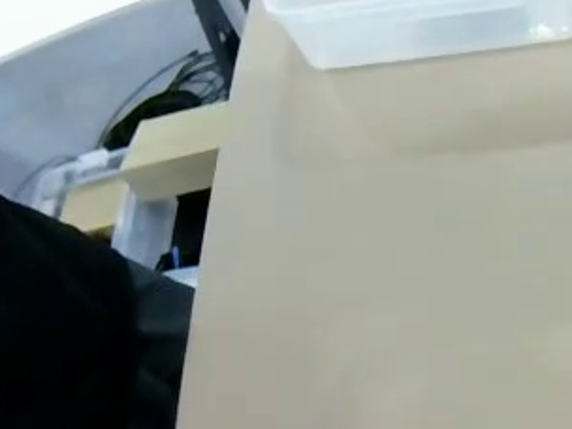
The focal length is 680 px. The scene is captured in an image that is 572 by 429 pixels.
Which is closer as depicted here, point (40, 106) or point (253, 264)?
point (253, 264)

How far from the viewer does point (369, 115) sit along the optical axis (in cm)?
68.3

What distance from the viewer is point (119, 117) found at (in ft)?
7.819

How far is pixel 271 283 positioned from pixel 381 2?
280mm

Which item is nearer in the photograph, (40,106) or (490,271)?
(490,271)

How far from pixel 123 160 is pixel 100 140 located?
0.595 meters

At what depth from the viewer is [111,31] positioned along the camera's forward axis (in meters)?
2.716

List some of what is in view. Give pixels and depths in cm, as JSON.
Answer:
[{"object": "bare brown table", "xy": [510, 332], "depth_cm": 51.0}, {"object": "bin", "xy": [362, 17], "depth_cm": 65.3}]

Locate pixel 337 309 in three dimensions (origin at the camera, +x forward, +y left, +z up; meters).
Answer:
(0.576, -0.043, -0.080)

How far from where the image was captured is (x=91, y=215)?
1.967 m

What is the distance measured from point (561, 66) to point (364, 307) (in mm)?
317

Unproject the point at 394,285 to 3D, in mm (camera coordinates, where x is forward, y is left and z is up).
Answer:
(569, -91, -59)

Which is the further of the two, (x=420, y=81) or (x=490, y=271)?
(x=420, y=81)

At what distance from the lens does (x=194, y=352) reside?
23.78 inches

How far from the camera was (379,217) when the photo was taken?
612 millimetres

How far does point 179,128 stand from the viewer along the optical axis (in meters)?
1.806

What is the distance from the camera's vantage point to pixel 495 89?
0.649m

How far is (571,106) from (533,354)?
255 mm
